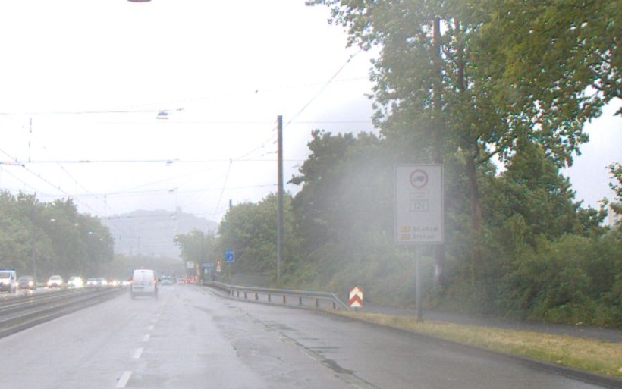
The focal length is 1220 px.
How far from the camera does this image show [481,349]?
2596 cm

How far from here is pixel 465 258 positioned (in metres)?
51.8

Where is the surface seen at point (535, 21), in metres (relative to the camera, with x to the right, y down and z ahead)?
(4.78, -3.51, 26.99)

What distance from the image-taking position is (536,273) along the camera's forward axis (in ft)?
137

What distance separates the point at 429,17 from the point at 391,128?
17.0ft

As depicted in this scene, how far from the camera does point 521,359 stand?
2286cm

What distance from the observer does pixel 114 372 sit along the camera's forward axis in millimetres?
18838

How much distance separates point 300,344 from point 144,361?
617cm

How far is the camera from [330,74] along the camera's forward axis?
1512 inches

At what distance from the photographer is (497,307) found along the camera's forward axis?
4436 centimetres

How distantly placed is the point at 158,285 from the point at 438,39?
34796 mm

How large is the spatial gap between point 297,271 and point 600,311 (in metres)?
43.9

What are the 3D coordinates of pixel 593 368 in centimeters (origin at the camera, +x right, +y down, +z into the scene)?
(444, 263, 1960)

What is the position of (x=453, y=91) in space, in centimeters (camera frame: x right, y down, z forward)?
(494, -340, 4342)

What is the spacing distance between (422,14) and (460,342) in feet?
62.5

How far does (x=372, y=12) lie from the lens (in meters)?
48.3

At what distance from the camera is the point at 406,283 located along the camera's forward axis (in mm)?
54454
